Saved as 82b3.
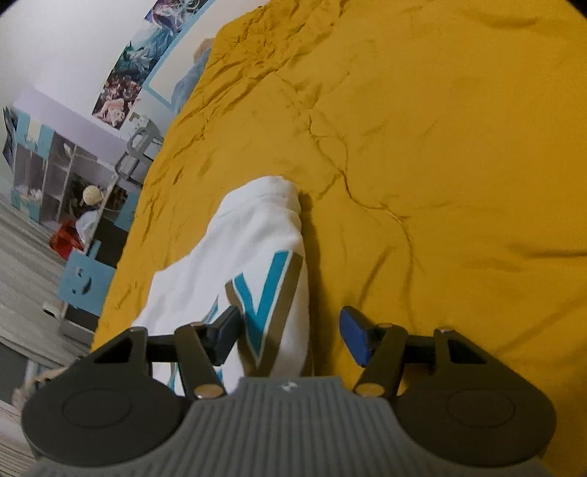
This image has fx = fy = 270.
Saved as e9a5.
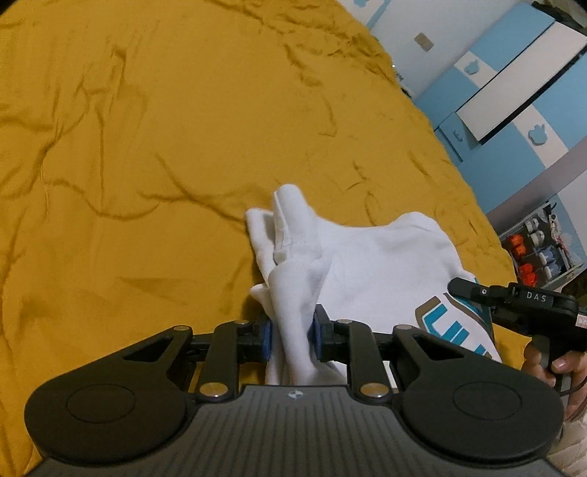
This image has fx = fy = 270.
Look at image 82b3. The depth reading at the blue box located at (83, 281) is 1.545 m.
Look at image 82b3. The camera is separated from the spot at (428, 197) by 0.127 m.
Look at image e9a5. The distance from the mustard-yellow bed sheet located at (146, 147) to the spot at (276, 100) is 0.209 m.
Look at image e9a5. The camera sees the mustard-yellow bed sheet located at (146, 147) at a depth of 0.182 m.
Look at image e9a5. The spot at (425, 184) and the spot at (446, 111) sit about 1.941 m from each other.
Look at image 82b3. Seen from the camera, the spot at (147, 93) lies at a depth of 1.532 m.
